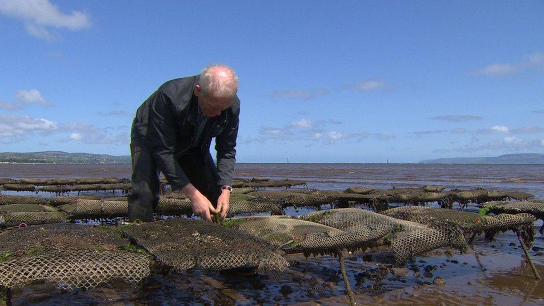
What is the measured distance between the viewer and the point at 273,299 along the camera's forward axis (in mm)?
3916

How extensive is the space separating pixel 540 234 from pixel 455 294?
14.4 feet

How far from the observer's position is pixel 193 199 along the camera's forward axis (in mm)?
3422

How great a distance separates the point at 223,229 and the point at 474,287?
2.84 metres

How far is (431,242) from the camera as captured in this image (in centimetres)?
399

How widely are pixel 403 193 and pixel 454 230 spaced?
782 centimetres

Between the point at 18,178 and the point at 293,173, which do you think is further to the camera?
the point at 293,173

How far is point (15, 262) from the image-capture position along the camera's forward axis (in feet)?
8.25

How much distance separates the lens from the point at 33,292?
3975mm

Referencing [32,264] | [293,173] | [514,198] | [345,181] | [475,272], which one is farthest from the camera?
[293,173]

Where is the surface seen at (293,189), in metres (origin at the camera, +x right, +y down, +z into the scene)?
(1.00, 1.69, 19.12)

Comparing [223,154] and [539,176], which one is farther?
[539,176]

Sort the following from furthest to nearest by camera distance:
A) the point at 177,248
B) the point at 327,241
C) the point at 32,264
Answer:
the point at 327,241, the point at 177,248, the point at 32,264

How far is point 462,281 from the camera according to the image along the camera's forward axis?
462 centimetres

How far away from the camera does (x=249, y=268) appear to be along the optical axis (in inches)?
183

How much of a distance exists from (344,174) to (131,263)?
38.2 metres

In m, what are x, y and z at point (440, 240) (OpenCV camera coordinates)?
(1.65, 0.86, 4.01)

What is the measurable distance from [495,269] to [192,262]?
411cm

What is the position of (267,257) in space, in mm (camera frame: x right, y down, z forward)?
(-31, 765, 2988)

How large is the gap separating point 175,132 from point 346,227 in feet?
7.39

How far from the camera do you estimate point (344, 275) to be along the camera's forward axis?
11.8ft

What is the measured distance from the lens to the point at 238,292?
162 inches

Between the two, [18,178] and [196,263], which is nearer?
[196,263]
